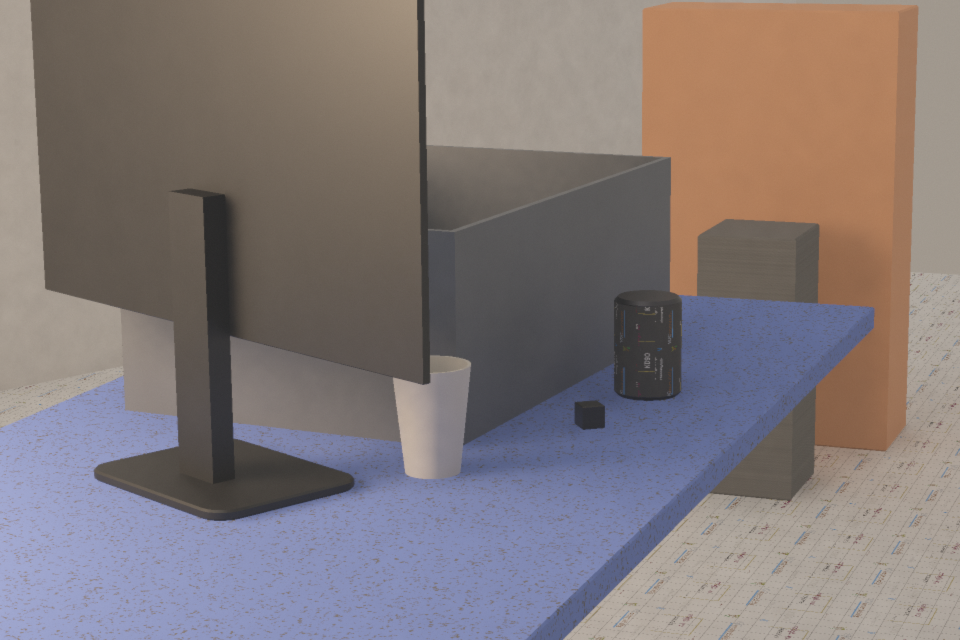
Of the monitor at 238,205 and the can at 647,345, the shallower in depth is the monitor.
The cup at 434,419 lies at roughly 2.06m from the camera.
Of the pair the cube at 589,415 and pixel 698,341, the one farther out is pixel 698,341.
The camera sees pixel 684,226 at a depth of 4.77m.
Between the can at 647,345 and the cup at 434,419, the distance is 0.38m.
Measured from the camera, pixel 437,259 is 2.15m away.
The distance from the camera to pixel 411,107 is 1.78m.
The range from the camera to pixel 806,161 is 4.64m.
